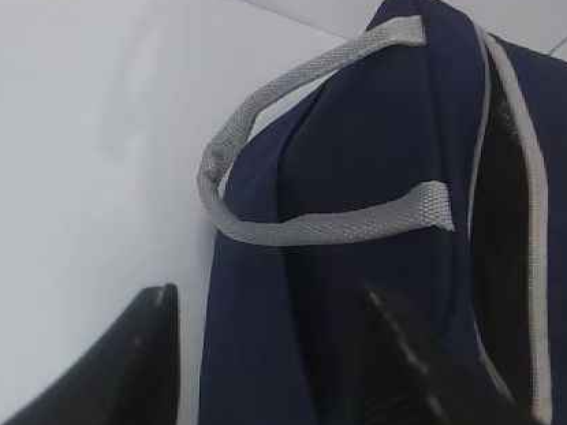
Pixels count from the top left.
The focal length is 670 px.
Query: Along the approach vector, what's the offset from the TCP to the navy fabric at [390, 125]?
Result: 7.1 inches.
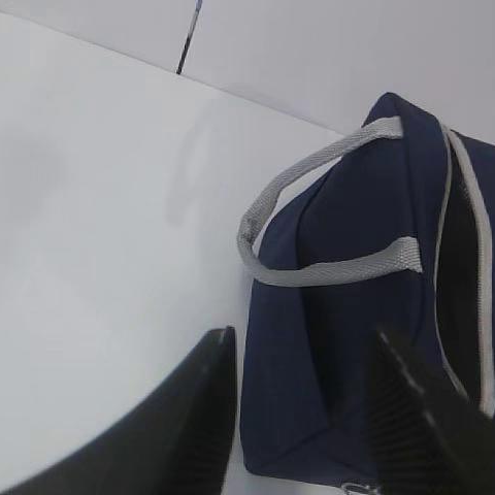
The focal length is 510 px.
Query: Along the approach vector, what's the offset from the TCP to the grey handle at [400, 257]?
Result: 5.5 inches.
